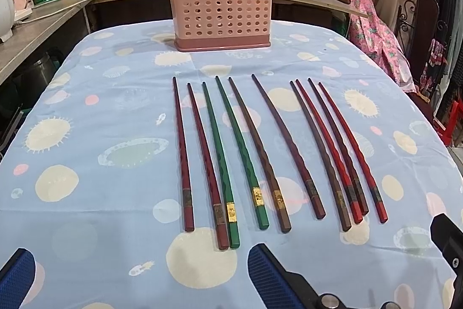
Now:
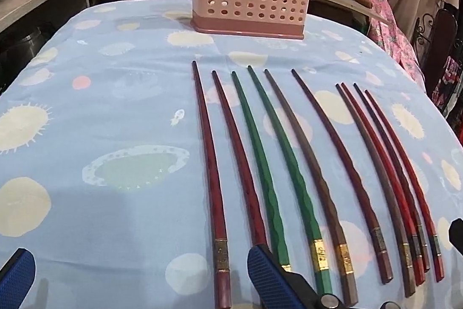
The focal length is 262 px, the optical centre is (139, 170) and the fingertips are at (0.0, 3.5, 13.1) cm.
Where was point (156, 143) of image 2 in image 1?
[146, 137]
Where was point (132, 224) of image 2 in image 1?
[131, 185]
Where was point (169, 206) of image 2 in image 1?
[154, 173]
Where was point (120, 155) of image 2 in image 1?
[122, 146]
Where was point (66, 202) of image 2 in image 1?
[88, 177]
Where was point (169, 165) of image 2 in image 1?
[154, 149]
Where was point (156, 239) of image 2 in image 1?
[147, 193]
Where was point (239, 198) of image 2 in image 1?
[200, 166]
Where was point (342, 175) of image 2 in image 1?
[282, 147]
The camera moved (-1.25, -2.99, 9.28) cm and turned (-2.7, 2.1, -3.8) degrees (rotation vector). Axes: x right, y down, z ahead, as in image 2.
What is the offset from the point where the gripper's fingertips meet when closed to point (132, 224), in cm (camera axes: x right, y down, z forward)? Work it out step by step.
Same point in image 1: (131, 185)
Lens distortion: small
With the camera's turn undone = (131, 185) rotated by (2.7, -2.1, 3.8) degrees = (121, 172)
Parallax in y = 172 − 224 = -52 px
Pixels from centre = 172 − 170 = 2 px
Depth = (focal length × move down − pixels from centre × move ahead) / parallax = (262 × (-2.99) − 2 × 9.28) / (-52) = (-783.38 − 18.56) / (-52) = -801.94 / (-52) = 15.4 cm
Right of the camera = (x − centre x) × depth / focal length = (132 − 139) × 15.4 / 262 = -0.4 cm
Down from the camera = (y − centre y) × depth / focal length = (224 − 170) × 15.4 / 262 = 3.2 cm
Offset = (right, down, depth) − fingertips = (-0.4, 3.2, 15.4) − (0.0, 3.5, 13.1) = (-0.4, -0.3, 2.3) cm
Between the fingers? no
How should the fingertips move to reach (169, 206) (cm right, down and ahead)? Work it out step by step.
Same point in image 1: (154, 173)
Lens distortion: small
With the camera's turn undone = (154, 173) rotated by (2.7, -2.1, 3.8) degrees = (145, 161)
Parallax in y = 161 − 206 = -45 px
Pixels from centre = 161 − 170 = -9 px
Depth = (focal length × move down − pixels from centre × move ahead) / parallax = (262 × (-2.99) − (-9) × 9.28) / (-45) = (-783.38 − (-83.52)) / (-45) = -699.86 / (-45) = 15.6 cm
Right of the camera = (x − centre x) × depth / focal length = (169 − 139) × 15.6 / 262 = 1.8 cm
Down from the camera = (y − centre y) × depth / focal length = (206 − 170) × 15.6 / 262 = 2.1 cm
Offset = (right, down, depth) − fingertips = (1.8, 2.1, 15.6) − (0.0, 3.5, 13.1) = (1.8, -1.4, 2.5) cm
Between the fingers? no
